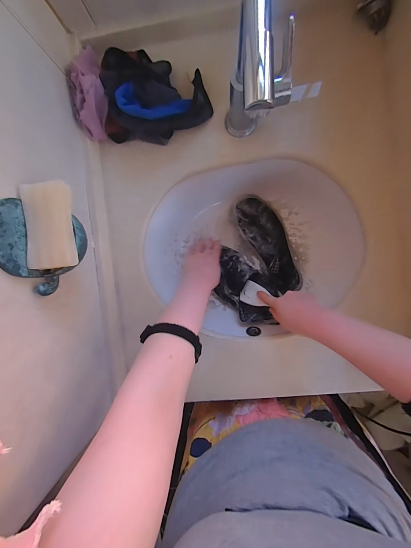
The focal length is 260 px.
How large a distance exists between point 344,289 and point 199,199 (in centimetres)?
36.9

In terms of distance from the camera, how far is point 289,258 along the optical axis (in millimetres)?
595

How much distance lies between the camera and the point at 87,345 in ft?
1.371

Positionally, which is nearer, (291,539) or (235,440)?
(291,539)

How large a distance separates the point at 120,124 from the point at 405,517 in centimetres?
68.0

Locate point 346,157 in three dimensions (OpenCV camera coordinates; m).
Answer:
(0.290, -0.241, 0.527)

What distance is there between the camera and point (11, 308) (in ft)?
0.923

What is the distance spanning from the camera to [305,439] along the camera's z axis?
376 millimetres

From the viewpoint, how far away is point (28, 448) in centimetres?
28.6

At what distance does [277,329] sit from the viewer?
0.515 metres

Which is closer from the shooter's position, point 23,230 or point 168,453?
point 168,453

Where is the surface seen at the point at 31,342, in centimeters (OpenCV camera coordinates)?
(-20.6, 8.1, 30.3)

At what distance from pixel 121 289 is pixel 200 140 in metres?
0.323

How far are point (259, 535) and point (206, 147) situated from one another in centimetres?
53.1

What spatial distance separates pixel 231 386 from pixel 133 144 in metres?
0.500

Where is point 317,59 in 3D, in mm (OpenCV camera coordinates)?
(223, -428, 510)

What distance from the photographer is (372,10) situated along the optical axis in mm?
420

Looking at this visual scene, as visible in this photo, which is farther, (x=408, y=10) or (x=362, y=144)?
(x=362, y=144)

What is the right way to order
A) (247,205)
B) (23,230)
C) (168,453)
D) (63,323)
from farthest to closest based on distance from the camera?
(247,205), (63,323), (23,230), (168,453)

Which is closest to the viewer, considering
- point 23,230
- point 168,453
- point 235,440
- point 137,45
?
point 168,453

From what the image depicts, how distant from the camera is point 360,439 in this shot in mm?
469

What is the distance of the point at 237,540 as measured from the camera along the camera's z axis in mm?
210

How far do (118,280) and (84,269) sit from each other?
0.264 feet
